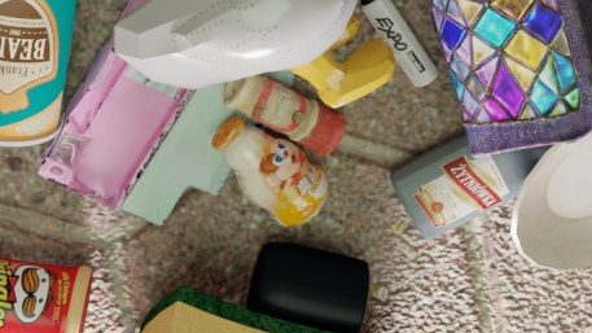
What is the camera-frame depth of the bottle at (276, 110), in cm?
100.9
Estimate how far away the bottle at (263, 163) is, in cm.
102.8
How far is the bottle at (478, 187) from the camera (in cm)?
104.4
